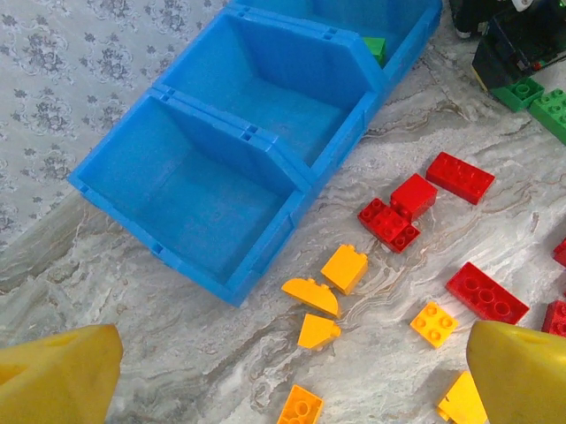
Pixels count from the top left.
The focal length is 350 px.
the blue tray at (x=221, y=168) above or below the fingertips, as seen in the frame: above
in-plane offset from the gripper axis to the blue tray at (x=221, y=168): 3.9 inches to the left and 3.3 inches down
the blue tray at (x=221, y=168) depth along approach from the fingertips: 15.7 inches
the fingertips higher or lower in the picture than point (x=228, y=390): higher
